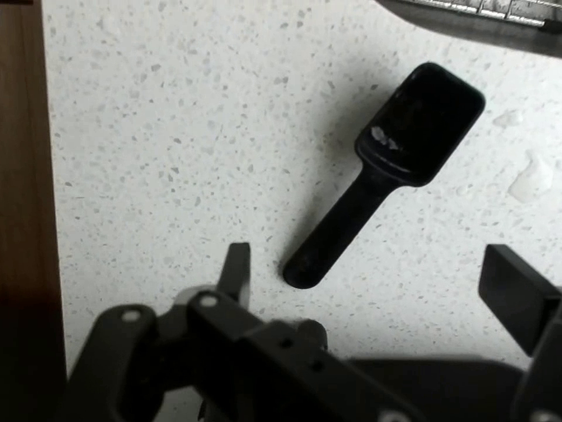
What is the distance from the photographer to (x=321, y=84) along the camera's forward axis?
0.722ft

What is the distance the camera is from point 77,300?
28.1 cm

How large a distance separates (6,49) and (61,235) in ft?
3.749

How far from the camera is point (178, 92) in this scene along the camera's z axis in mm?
224

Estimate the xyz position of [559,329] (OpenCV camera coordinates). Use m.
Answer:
(0.062, 0.026, 0.096)

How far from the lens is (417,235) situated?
25.7 cm

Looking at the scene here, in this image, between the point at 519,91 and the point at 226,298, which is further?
the point at 519,91

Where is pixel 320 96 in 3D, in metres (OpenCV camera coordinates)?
(0.021, -0.059, 0.223)

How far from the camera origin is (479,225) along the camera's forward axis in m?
0.252

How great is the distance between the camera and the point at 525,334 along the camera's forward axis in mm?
130

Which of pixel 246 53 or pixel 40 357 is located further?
pixel 40 357

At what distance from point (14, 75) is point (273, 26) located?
1232mm

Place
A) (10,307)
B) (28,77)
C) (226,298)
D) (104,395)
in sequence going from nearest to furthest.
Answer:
(104,395)
(226,298)
(28,77)
(10,307)

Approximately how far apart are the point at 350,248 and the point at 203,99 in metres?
0.121

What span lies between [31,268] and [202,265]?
1.404m

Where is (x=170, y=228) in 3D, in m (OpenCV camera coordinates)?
(-0.067, 0.010, 0.258)

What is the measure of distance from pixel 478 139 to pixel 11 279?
5.246ft

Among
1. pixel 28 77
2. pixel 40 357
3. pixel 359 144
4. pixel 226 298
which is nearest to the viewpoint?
pixel 226 298

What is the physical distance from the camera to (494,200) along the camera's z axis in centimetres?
24.5

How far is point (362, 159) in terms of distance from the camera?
8.43 inches

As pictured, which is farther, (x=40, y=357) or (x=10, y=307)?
(x=10, y=307)

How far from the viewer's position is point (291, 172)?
0.241 metres

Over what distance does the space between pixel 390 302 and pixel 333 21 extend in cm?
17.2
